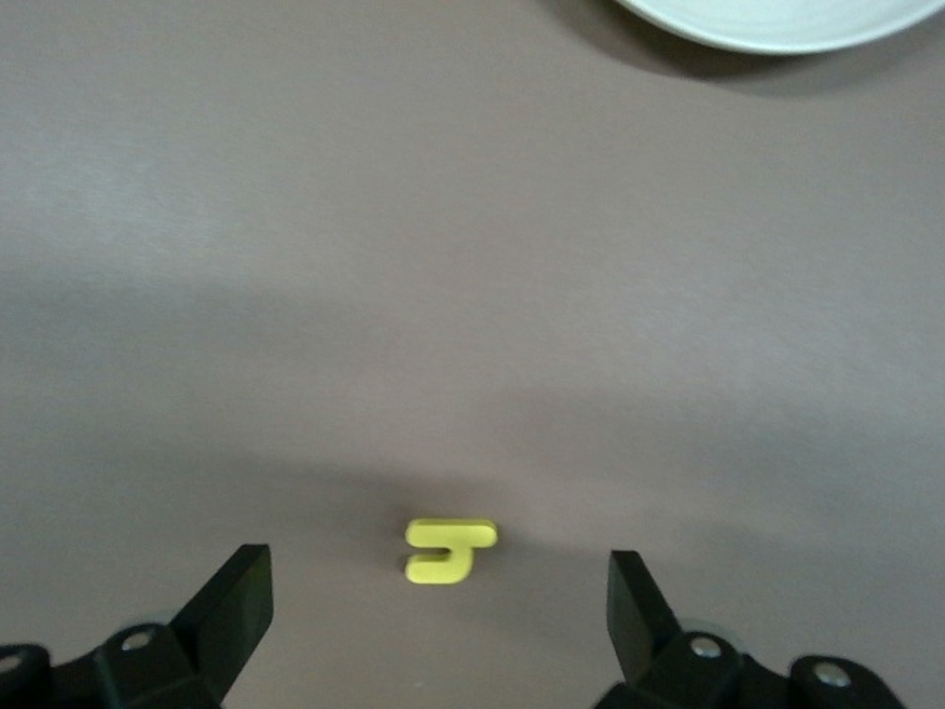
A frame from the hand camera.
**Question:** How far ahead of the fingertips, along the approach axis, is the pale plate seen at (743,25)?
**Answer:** Approximately 0.052 m.

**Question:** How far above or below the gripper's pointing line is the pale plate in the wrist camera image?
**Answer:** Up by 0.177 m.

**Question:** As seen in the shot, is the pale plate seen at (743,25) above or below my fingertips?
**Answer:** Above.

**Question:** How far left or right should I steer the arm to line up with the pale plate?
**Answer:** Right by 0.104 m.

